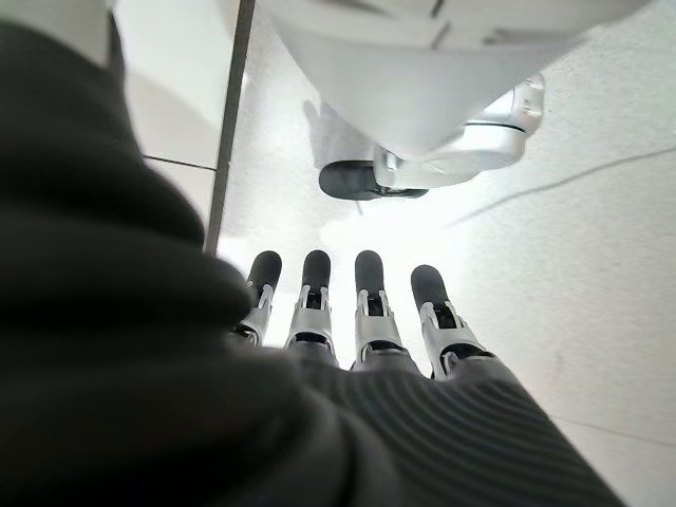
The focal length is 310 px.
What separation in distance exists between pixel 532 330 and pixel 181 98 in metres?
0.65

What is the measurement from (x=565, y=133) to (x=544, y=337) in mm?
337

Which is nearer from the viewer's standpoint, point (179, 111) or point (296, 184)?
point (179, 111)

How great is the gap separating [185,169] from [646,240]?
2.339 ft

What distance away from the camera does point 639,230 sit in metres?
0.49

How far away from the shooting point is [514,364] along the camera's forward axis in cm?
55.2

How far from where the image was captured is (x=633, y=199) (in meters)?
0.48

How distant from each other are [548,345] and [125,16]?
0.75 metres

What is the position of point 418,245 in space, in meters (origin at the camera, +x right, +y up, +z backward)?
(0.189, 0.019, -0.551)

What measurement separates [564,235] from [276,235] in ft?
1.59

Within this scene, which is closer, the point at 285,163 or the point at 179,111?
the point at 179,111

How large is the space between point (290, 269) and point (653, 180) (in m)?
0.60

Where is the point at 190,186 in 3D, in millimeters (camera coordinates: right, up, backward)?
(-171, 99, -443)

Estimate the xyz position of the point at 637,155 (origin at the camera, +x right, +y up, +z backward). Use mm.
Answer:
(507, 157, -475)

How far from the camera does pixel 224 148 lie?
0.54m

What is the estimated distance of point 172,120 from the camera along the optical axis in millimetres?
389

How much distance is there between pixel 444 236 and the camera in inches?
21.34

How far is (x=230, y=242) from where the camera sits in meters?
0.60

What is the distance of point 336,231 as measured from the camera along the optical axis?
22.40 inches

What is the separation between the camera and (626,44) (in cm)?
46.0

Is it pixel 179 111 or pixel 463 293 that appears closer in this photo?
pixel 179 111
